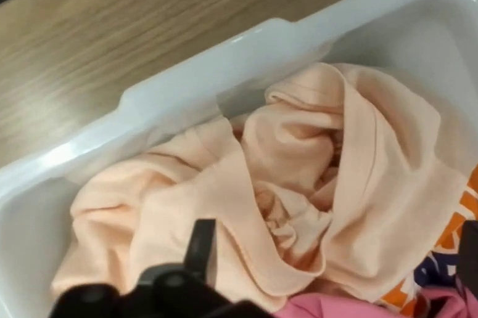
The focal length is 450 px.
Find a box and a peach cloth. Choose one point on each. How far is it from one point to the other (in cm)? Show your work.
Box: pixel (423, 24), depth ≈ 22.5 cm
Peach cloth: pixel (333, 217), depth ≈ 22.2 cm
Offset in the image plane ≈ 10.6 cm
Depth offset = 22.5 - 22.2 = 0.3 cm
Total distance = √(offset in the image plane² + depth offset²) = √(10.6² + 0.3²) = 10.6 cm
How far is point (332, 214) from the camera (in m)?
0.223
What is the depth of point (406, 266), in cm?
23.7
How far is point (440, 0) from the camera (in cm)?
20.0
